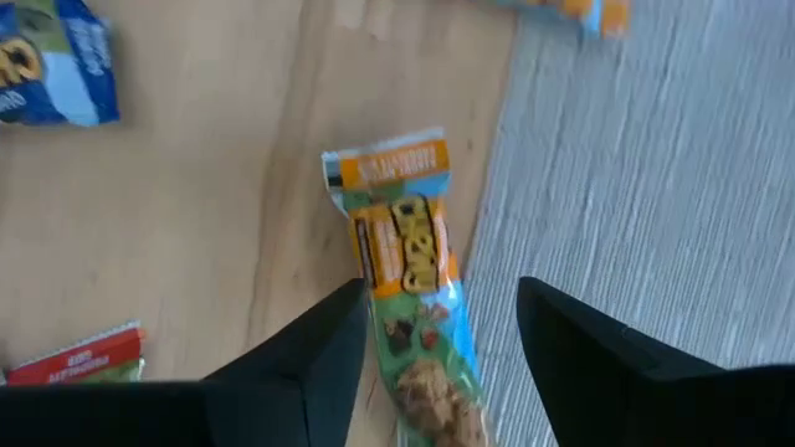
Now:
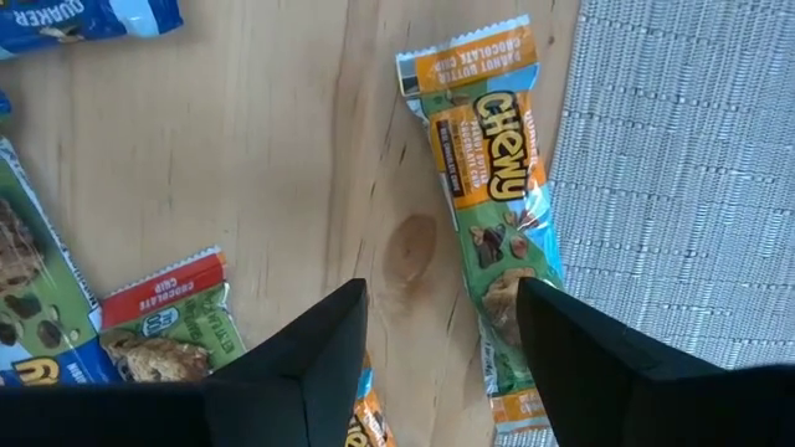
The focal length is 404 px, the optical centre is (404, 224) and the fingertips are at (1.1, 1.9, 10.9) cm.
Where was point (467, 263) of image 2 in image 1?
[380, 351]
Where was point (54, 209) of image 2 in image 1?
out of view
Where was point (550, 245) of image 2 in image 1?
[461, 337]
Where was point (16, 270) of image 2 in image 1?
out of view
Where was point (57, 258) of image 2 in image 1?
out of view
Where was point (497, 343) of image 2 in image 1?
[410, 431]
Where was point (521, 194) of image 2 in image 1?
[432, 288]
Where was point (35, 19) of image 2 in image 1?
out of view
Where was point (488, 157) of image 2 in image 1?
[402, 253]
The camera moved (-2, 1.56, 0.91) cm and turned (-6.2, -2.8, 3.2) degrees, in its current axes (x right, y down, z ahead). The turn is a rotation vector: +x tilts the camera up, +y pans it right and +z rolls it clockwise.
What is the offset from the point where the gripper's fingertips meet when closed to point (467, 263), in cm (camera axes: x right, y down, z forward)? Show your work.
In image 1: (380, 351)
Lens distortion: small
With the camera's turn undone = (380, 351) rotated by (6.2, 2.8, -3.2) degrees = (406, 305)
Disparity in x = 406 - 467 = -61 px
Pixels from centre = 406 - 404 = 2 px
Depth = (focal length · move right - pixels from centre · move ahead) / disparity = (404 · (-2) - 2 · 0.91) / (-61) = (-808 - 1.82) / (-61) = -809.82 / (-61) = 13.3 cm
Right of the camera = (x - centre x) · depth / focal length = (467 - 404) · 13.3 / 404 = 2.1 cm
Down from the camera = (y - centre y) · depth / focal length = (263 - 224) · 13.3 / 404 = 1.3 cm
From the fingertips = (right, down, depth) - fingertips = (2.1, 1.3, 13.3) - (1.1, 1.9, 10.9) = (1.0, -0.6, 2.4) cm
If I closed now, would that point be between the fingertips? no
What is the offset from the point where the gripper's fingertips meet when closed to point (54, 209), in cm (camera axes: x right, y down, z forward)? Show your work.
In image 1: out of view, so can't triangulate
Depth ≈ 12.7 cm
Right of the camera ≈ -11.2 cm
Down from the camera ≈ -0.5 cm
From the fingertips = (right, down, depth) - fingertips = (-11.2, -0.5, 12.7) - (1.1, 1.9, 10.9) = (-12.3, -2.4, 1.8) cm
If I closed now, would that point be between the fingertips? no
